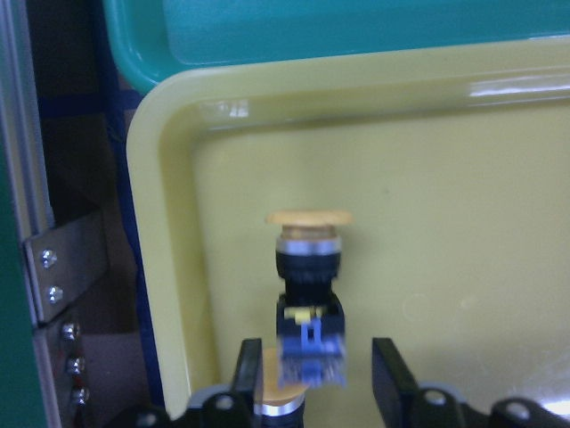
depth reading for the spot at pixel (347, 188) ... 221 millimeters
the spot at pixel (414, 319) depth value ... 234 millimeters
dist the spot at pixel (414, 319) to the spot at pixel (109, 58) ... 213 millimeters
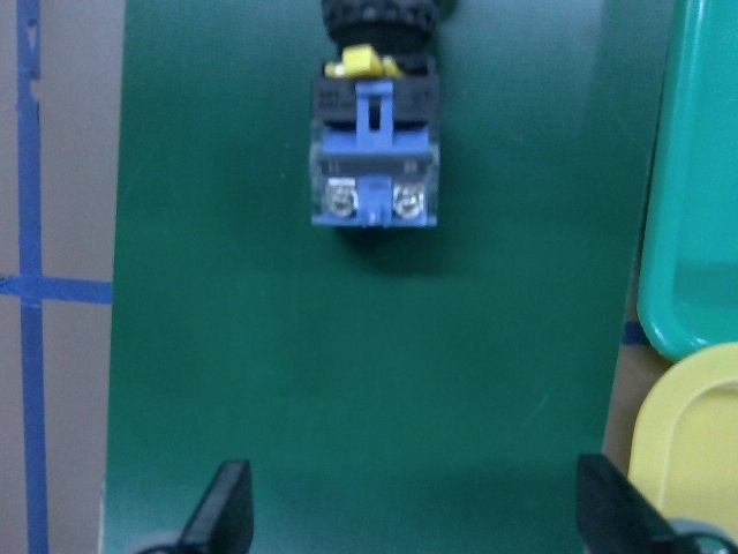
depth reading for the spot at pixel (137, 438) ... 164 millimeters
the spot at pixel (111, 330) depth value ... 160 millimeters
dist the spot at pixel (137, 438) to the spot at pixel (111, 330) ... 34 millimeters
